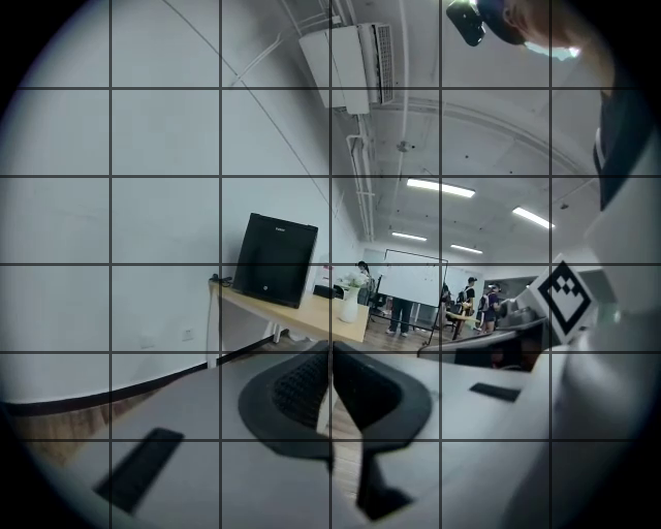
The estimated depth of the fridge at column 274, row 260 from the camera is 0.74 metres.
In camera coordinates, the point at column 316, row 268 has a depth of 2.27 metres.
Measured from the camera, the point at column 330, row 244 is 2.55 metres away.
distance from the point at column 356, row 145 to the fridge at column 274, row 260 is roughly 2.05 metres
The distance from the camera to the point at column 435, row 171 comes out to 2.32 metres.
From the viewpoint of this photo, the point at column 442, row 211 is 3.28 metres away.
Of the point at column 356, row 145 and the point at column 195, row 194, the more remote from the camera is the point at column 356, row 145.
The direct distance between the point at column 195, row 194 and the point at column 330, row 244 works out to 2.08 metres.
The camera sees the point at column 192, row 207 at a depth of 0.59 metres.
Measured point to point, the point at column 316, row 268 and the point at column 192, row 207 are 1.78 metres apart.
